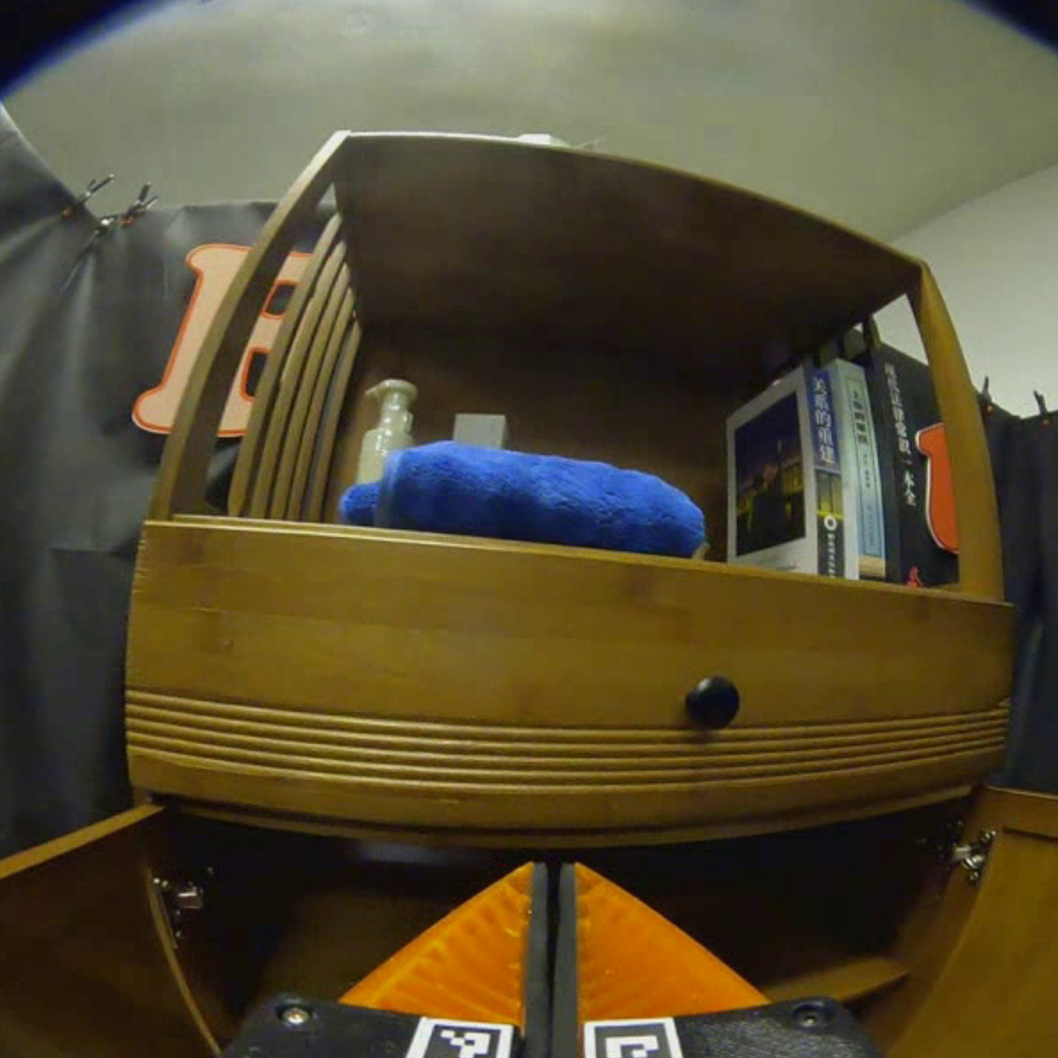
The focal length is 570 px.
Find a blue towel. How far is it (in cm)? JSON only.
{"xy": [470, 491], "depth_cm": 27.5}
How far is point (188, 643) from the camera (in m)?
0.213
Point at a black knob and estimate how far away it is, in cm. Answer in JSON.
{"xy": [709, 700], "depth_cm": 24.5}
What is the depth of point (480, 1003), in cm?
8.1
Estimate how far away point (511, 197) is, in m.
0.379
